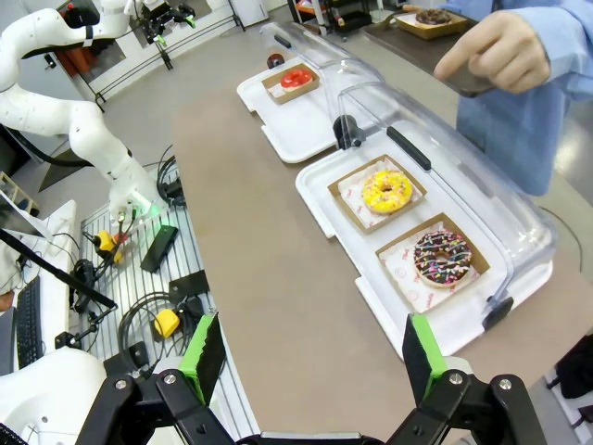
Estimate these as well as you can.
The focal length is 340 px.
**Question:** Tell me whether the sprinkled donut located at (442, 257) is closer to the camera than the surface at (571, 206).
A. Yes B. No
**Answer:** A. Yes

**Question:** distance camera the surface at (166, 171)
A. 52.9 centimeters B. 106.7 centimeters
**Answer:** B. 106.7 centimeters

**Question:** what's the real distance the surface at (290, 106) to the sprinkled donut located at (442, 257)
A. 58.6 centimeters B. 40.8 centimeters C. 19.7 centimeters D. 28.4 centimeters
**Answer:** A. 58.6 centimeters

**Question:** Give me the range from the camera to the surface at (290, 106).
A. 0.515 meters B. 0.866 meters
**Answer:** B. 0.866 meters

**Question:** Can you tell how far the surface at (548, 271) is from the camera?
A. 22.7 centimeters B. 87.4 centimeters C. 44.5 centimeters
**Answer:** C. 44.5 centimeters

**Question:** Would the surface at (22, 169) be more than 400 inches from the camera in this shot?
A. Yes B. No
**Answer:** B. No

